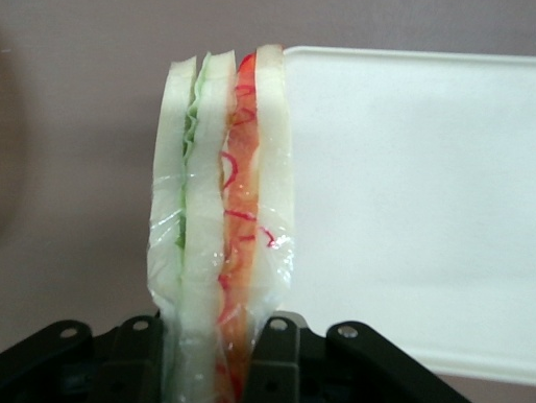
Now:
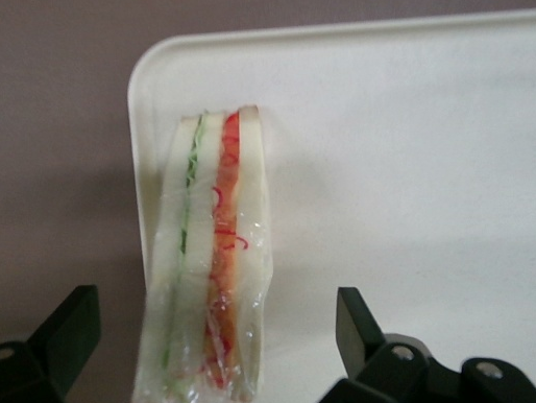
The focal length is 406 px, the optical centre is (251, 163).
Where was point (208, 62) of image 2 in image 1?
[317, 65]
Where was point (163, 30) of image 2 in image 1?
[287, 37]
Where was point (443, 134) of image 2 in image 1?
[479, 137]
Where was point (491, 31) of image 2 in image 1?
[528, 69]
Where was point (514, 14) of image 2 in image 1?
out of view
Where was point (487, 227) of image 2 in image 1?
[499, 207]
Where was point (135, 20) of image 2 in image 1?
[267, 27]
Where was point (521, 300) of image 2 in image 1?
[515, 261]
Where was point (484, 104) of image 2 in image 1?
[513, 120]
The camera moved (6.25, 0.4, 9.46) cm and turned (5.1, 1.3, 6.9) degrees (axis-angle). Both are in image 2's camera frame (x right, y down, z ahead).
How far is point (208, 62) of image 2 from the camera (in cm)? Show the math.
In image 1: (317, 65)
Lens distortion: small
Corrected for the turn = (317, 65) rotated by (-5.1, -1.3, -6.9) degrees = (297, 96)
Shift in x = 297 − 208 = 89 px
Pixels from centre = 297 − 251 = 46 px
Depth = (focal length × move right − pixels from centre × move ahead) ÷ shift = (406 × 6.25 − 46 × 9.46) ÷ 89 = (2537.5 − 435.16) ÷ 89 = 2102.34 ÷ 89 = 23.6 cm
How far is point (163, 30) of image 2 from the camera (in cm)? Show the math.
In image 1: (287, 37)
Lens distortion: small
Corrected for the turn = (287, 37) rotated by (-5.1, -1.3, -6.9) degrees = (264, 73)
Shift in x = 264 − 163 = 101 px
Pixels from centre = 264 − 251 = 13 px
Depth = (focal length × move right − pixels from centre × move ahead) ÷ shift = (406 × 6.25 − 13 × 9.46) ÷ 101 = (2537.5 − 122.98) ÷ 101 = 2414.52 ÷ 101 = 23.9 cm
